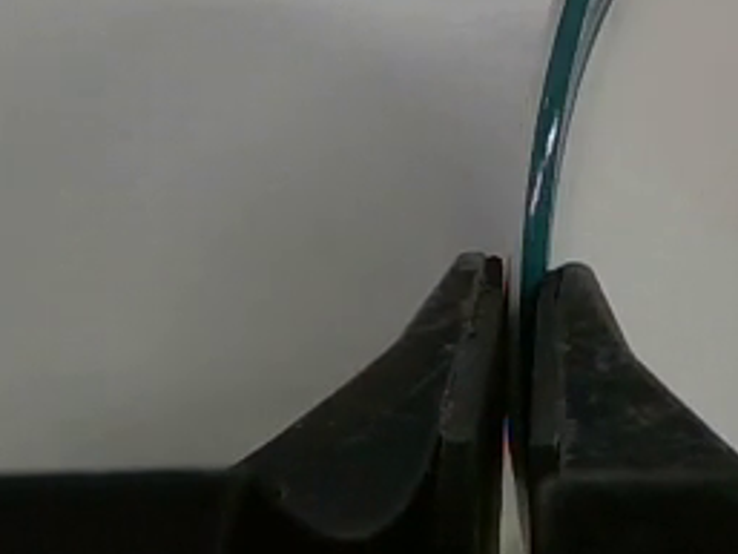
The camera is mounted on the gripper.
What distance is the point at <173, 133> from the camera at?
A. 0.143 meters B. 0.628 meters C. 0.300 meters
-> C. 0.300 meters
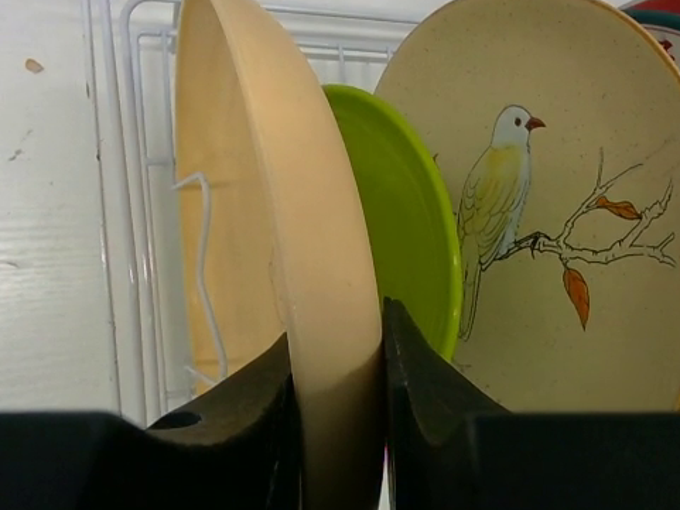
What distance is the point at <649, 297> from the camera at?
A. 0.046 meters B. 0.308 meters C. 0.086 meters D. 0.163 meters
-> D. 0.163 meters
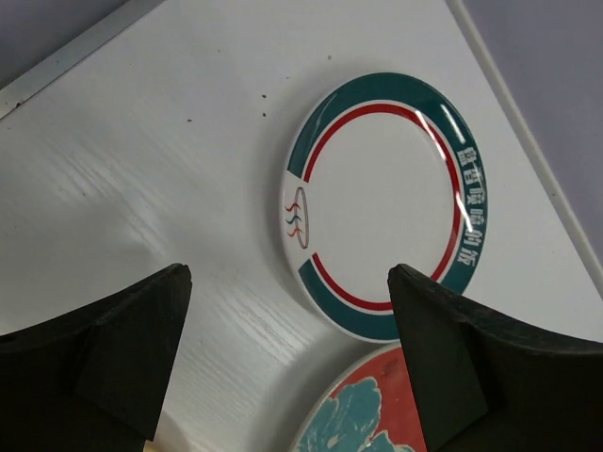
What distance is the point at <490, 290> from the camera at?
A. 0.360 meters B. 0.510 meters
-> A. 0.360 meters
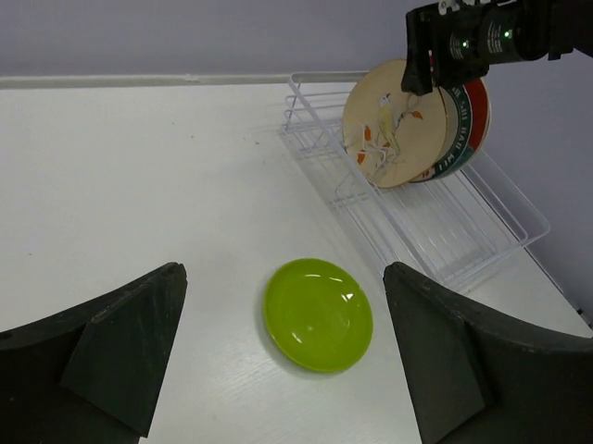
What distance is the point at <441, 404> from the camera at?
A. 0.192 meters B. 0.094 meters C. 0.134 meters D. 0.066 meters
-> B. 0.094 meters
